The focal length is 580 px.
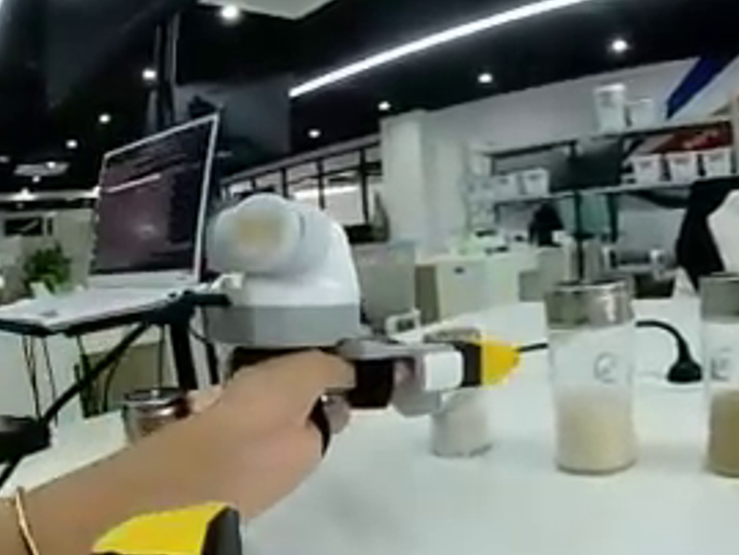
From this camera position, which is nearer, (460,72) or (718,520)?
(718,520)

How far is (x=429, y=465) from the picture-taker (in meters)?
0.40

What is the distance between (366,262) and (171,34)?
1.93 meters

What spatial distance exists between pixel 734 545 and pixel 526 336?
0.63 metres

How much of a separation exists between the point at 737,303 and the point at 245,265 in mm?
262

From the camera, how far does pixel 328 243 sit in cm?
29.7

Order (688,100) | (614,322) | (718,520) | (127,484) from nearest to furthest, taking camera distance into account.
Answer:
(127,484)
(718,520)
(614,322)
(688,100)

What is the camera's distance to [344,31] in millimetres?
4740

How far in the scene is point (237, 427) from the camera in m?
0.24

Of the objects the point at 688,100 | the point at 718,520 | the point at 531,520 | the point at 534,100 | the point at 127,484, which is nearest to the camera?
the point at 127,484

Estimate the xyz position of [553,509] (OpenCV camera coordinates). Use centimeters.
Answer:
(9.8, 13.4, 30.1)

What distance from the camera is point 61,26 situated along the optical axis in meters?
0.92

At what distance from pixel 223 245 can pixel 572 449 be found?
9.50 inches

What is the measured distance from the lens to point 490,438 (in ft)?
1.39

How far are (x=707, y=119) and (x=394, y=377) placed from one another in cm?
512.4

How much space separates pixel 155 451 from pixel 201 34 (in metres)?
4.80

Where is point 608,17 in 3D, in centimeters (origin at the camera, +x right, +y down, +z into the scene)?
(199.6, -231.9, 443.9)

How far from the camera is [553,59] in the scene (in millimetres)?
5116

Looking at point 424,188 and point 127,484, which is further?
point 424,188

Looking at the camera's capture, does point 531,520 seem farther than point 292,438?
Yes

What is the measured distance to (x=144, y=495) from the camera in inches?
8.47

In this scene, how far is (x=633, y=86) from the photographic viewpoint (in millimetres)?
4971

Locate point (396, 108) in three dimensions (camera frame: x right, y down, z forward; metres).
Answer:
(0.237, -1.731, 5.837)
